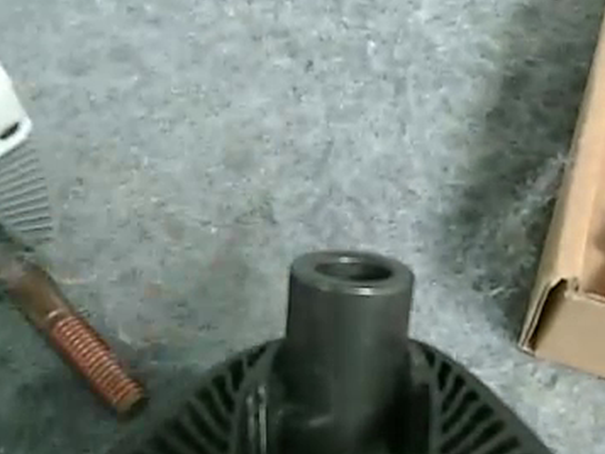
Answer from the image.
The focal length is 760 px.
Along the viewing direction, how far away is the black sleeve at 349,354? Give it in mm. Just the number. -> 110
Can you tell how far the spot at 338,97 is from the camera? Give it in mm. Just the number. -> 216
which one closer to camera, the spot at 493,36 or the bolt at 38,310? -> bolt at 38,310
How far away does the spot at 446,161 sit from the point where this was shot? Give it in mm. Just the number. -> 203
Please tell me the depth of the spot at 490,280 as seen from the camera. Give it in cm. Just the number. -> 18.4
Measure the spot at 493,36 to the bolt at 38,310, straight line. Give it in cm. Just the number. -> 14.6
